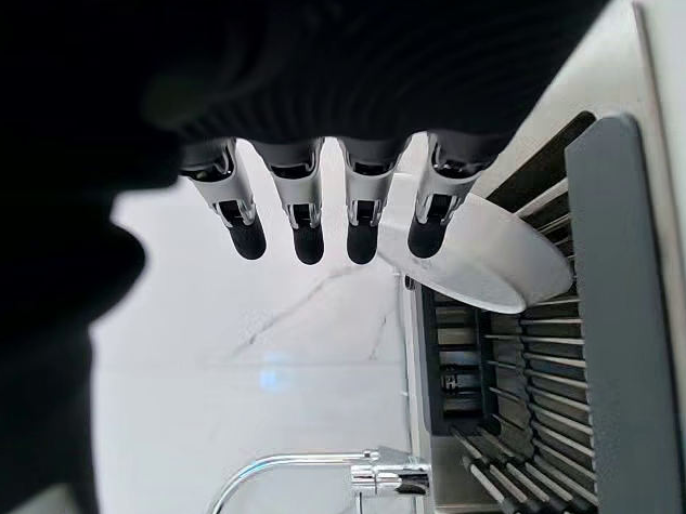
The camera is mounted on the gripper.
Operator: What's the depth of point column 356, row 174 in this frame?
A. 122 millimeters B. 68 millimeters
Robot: A. 122 millimeters
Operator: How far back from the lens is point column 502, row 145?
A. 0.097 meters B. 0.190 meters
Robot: A. 0.097 meters
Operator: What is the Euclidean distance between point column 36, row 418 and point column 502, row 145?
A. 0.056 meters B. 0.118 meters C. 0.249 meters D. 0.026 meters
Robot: B. 0.118 meters
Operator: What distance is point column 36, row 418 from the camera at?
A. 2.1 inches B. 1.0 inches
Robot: A. 2.1 inches
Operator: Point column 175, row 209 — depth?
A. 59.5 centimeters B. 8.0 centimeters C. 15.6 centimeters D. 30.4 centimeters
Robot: A. 59.5 centimeters
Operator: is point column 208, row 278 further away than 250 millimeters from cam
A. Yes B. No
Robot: A. Yes
